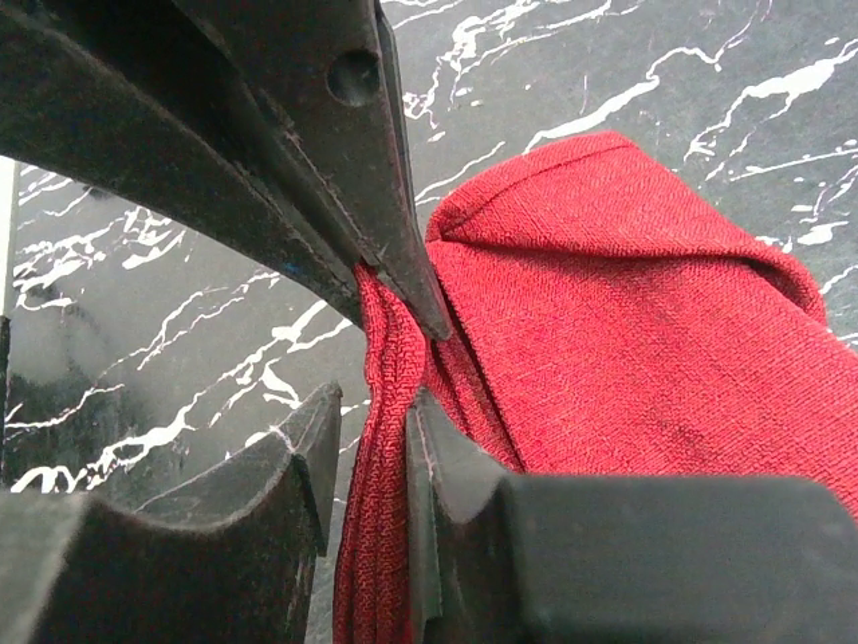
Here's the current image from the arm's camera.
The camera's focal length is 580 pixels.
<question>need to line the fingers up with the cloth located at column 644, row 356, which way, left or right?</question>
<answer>Right</answer>
